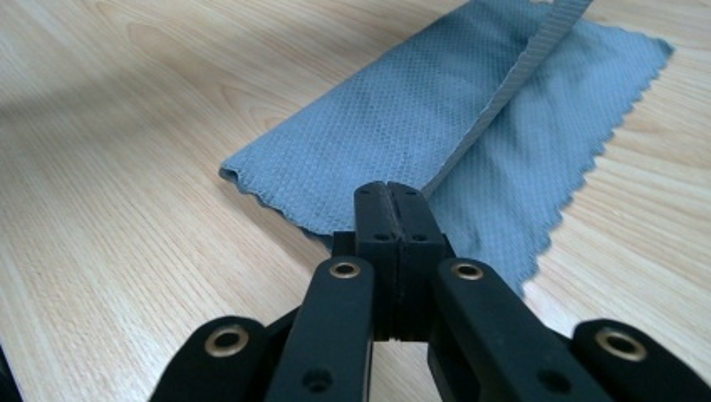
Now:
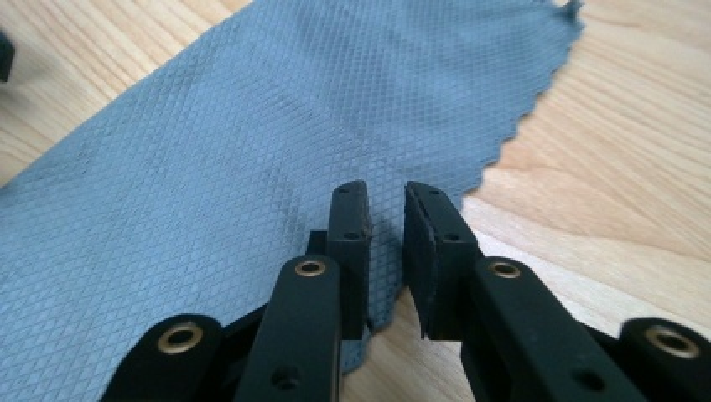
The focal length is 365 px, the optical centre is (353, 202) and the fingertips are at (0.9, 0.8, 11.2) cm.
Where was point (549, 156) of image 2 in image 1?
[668, 125]
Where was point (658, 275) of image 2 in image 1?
out of view
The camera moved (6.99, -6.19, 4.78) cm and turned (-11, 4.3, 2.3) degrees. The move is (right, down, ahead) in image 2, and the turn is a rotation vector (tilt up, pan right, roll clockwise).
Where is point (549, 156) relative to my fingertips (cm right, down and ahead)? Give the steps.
Same point in image 1: (668, 125)
Lens distortion: small
With the camera's turn undone = (668, 125) rotated by (11, -4.3, -2.3) degrees = (636, 43)
Shift in y = 43 - 156 = -113 px
Pixels from centre = 43 - 202 = -159 px
Depth = (focal length · move down - pixels from centre · move ahead) / shift = (365 · (-6.19) - (-159) · 4.78) / (-113) = (-2259.35 - (-760.02)) / (-113) = -1499.33 / (-113) = 13.3 cm
Right of the camera = (x - centre x) · depth / focal length = (549 - 353) · 13.3 / 365 = 7.1 cm
Down from the camera = (y - centre y) · depth / focal length = (156 - 202) · 13.3 / 365 = -1.7 cm
From the fingertips = (right, down, depth) - fingertips = (7.1, -1.7, 13.3) - (0.9, 0.8, 11.2) = (6.2, -2.5, 2.1) cm
Would the fingertips close on that exact spot? no
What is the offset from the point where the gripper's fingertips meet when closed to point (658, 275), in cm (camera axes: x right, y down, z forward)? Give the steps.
Same point in image 1: out of view, so can't triangulate
Estimated depth ≈ 11.2 cm
Right of the camera = (x - centre x) · depth / focal length = (658 - 353) · 11.2 / 365 = 9.4 cm
Down from the camera = (y - centre y) · depth / focal length = (275 - 202) · 11.2 / 365 = 2.2 cm
From the fingertips = (right, down, depth) - fingertips = (9.4, 2.2, 11.2) - (0.9, 0.8, 11.2) = (8.5, 1.4, 0.0) cm
Would the fingertips close on that exact spot? no
